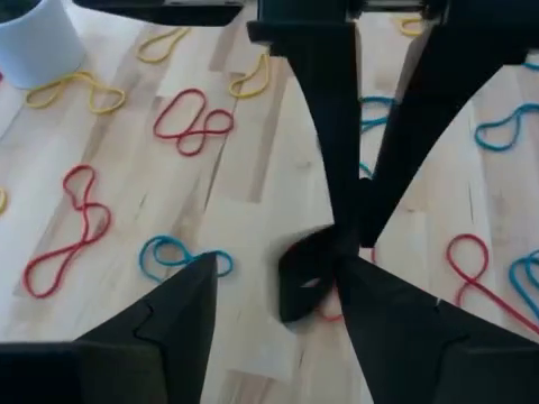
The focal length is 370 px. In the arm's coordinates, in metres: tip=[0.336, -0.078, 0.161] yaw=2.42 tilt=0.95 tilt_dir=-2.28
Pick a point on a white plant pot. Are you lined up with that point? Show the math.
White plant pot: pixel (32, 44)
Where the gripper would land, going straight down: (265, 368)
Gap right in the picture ≈ -0.228 m
Gap up in the picture ≈ 0.292 m
Picture right, in the arm's axes = (cos(yaw), sin(yaw)) = (cos(2.42), sin(2.42)) = (-0.751, 0.661)
Picture up, in the arm's axes = (-sin(yaw), cos(yaw)) = (-0.661, -0.751)
Move = gap right · picture right + gap up · picture up = -0.228 · (-0.751, 0.661) + 0.292 · (-0.661, -0.751) = (-0.022, -0.370) m
Target = tip + move = (0.336, -0.078) + (-0.022, -0.370) = (0.314, -0.448) m
Length of the move = √((-0.022)² + (-0.370)²) = 0.371 m
Lined up (within 0.02 m)? 0.371 ≥ 0.02, so no
